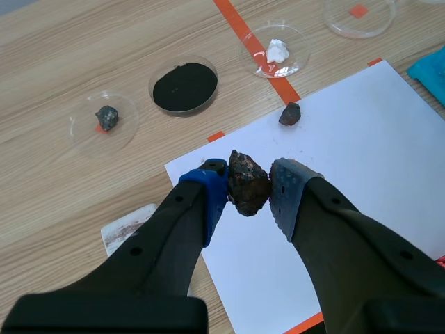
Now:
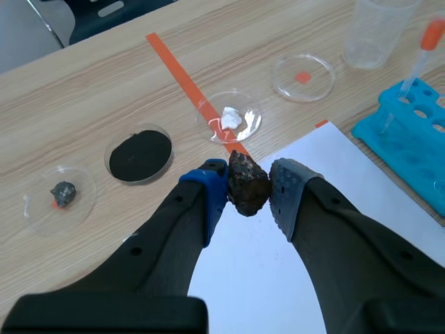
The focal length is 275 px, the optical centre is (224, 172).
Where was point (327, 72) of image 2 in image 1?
[387, 6]
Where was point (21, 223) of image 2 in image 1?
[68, 143]
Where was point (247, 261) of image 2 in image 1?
hidden
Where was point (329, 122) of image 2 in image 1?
[384, 60]
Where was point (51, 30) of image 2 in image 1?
out of view
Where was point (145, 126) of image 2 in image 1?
[189, 57]
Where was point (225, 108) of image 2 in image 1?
[272, 41]
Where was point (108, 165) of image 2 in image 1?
[151, 93]
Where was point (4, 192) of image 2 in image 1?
[51, 114]
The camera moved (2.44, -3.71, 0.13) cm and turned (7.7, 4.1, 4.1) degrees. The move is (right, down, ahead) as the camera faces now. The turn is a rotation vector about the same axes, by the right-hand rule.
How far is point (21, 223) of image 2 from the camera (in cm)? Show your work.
Match in image 1: (68, 143)
Lens distortion: small
Without the rotation = (68, 143) rotated by (-7.7, -4.1, -4.1) degrees = (41, 192)
Parallax in y = 192 - 223 = -31 px
Pixels from centre = 192 - 172 = 20 px
Depth = (focal length * move down - pixels from centre * move ahead) / parallax = (275 * (-3.71) - 20 * 0.13) / (-31) = (-1020.25 - 2.6) / (-31) = -1022.85 / (-31) = 33.0 cm
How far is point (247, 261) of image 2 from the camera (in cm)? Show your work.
Match in image 1: hidden, so can't triangulate
Depth by eye ~ 28.3 cm
